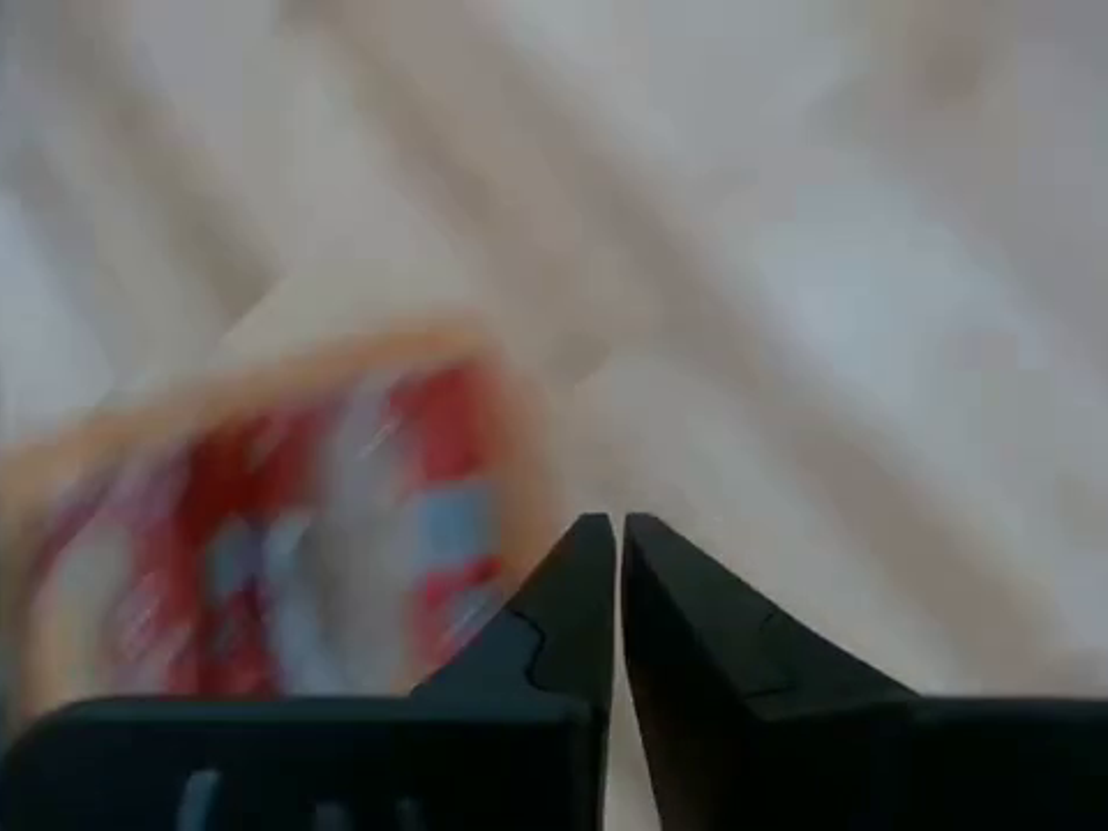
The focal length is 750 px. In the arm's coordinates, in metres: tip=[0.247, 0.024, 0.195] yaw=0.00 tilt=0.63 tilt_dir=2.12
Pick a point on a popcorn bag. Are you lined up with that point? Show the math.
Popcorn bag: pixel (273, 532)
Spot straight below the gripper: (758, 552)
Gap right in the picture ≈ -0.191 m
Gap up in the picture ≈ 0.007 m
Picture right, in the arm's axes = (cos(yaw), sin(yaw)) = (cos(0.00), sin(0.00)) = (1.000, 0.000)
Picture up, in the arm's axes = (-sin(yaw), cos(yaw)) = (0.000, 1.000)
Move = gap right × picture right + gap up × picture up = -0.191 × (1.000, 0.000) + 0.007 × (0.000, 1.000) = (-0.191, 0.007) m
Target = tip + move = (0.247, 0.024) + (-0.191, 0.007) = (0.056, 0.031) m
Distance to move = √((-0.191)² + 0.007²) = 0.191 m
Lined up (within 0.02 m)? 0.191 ≥ 0.02, so no
